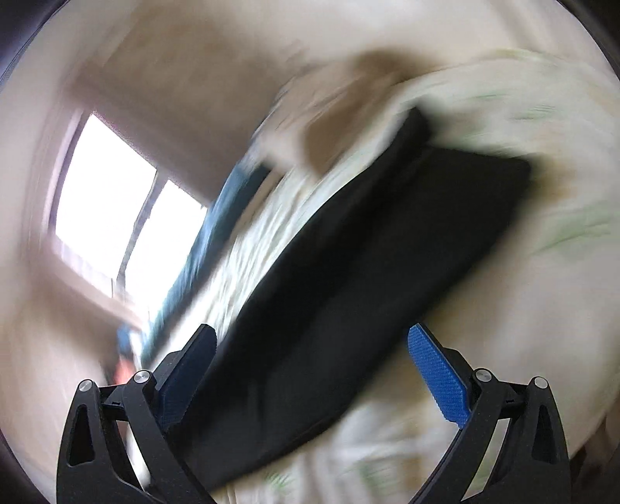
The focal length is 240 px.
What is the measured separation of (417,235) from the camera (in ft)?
0.565

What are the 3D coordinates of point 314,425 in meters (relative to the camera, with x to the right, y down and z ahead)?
(0.000, 0.127, 0.149)

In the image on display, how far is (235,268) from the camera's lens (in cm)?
65.2

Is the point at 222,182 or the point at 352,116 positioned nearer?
the point at 352,116

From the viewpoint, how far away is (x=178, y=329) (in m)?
0.882

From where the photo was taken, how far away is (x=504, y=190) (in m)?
0.127

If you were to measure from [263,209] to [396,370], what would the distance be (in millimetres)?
678

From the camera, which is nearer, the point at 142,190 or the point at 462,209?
the point at 462,209

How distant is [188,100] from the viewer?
4.025ft

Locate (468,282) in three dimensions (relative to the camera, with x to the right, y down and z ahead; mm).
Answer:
(103, 16, 134)

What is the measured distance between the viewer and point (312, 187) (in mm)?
481

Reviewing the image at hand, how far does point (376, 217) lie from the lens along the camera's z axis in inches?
8.31

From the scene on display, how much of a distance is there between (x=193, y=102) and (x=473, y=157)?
1783mm

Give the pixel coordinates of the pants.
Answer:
(368, 279)

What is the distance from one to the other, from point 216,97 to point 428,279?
1.771 m

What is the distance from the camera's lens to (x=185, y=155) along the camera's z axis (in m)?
1.359

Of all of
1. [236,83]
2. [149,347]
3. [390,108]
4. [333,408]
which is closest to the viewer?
[333,408]

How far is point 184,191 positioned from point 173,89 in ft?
2.645
